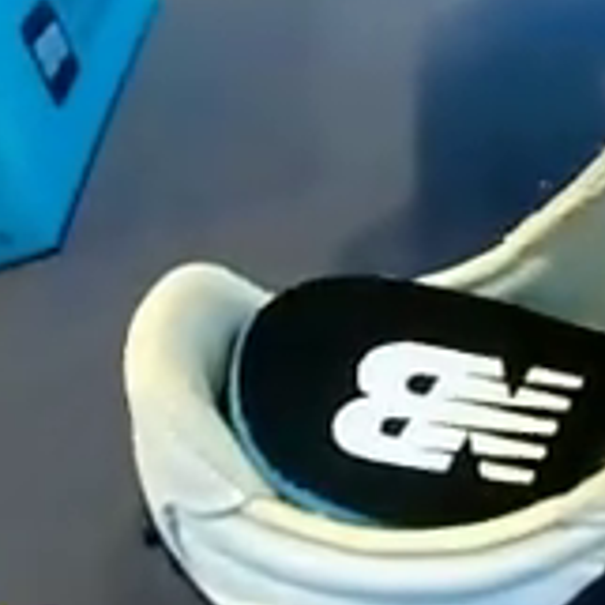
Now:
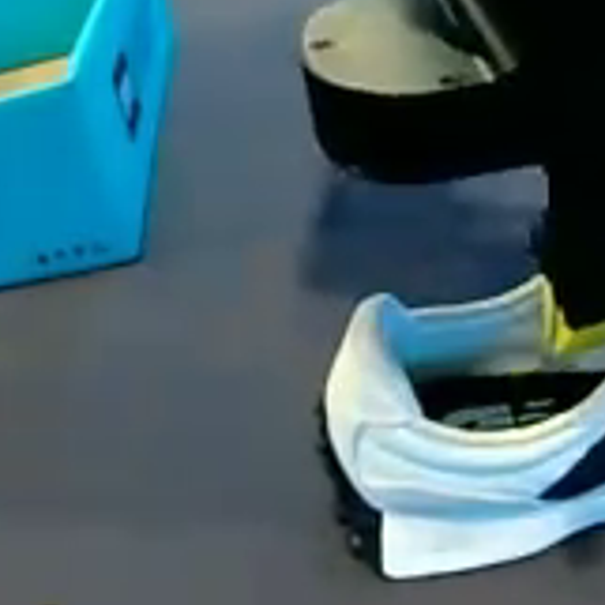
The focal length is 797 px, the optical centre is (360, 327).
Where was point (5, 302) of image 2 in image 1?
out of view
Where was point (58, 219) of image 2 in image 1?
out of view
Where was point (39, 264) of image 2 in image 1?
out of view
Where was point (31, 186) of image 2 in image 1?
out of view
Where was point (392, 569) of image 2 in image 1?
out of view
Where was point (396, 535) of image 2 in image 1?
out of view
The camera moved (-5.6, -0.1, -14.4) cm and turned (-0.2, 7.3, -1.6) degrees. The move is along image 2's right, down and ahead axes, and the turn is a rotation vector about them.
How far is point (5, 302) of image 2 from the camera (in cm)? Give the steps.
Same point in image 1: out of view, so can't triangulate
Estimated depth ≈ 50.3 cm
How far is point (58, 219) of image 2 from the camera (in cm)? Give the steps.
Same point in image 1: out of view, so can't triangulate
Estimated depth ≈ 48.2 cm
